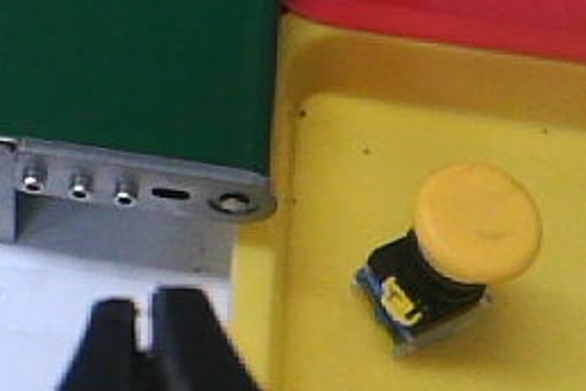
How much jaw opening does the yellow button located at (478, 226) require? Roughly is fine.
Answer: roughly 4 centimetres
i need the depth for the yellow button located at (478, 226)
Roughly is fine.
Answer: roughly 33 centimetres
